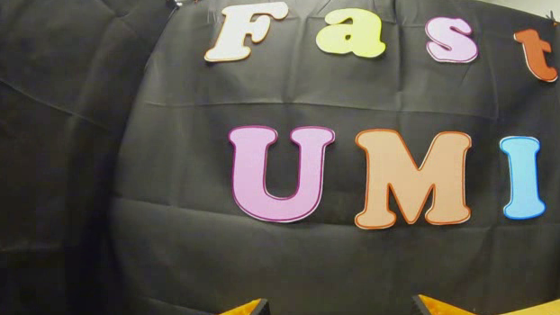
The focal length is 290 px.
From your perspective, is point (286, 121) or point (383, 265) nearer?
point (383, 265)

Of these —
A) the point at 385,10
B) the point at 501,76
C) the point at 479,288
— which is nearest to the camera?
the point at 479,288

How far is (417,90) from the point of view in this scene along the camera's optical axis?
72.3 centimetres

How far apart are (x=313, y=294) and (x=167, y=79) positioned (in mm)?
912

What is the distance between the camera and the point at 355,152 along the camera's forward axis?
720 mm

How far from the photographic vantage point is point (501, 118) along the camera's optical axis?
0.643 metres

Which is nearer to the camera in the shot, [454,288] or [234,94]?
[454,288]

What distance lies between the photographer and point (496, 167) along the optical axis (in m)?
0.618

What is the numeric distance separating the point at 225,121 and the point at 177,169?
221 mm

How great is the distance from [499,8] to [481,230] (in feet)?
3.233

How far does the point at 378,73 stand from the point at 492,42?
18.34 inches

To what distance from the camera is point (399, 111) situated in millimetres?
719

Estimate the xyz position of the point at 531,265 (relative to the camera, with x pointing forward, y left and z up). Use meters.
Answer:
(0.516, -0.694, -0.356)

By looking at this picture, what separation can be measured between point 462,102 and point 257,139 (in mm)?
606

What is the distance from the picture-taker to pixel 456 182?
2.066 ft

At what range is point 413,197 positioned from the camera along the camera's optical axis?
2.130ft

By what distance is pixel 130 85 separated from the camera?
893mm

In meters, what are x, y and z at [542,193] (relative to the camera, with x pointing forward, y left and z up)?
(0.558, -0.747, -0.116)

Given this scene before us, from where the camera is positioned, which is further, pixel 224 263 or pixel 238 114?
pixel 238 114

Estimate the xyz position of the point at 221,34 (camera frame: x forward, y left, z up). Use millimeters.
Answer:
(947, 236, 505)

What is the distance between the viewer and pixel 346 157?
0.723m

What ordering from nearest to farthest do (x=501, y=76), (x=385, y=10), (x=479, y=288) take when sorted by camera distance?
(x=479, y=288) → (x=501, y=76) → (x=385, y=10)

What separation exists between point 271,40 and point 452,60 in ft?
1.943
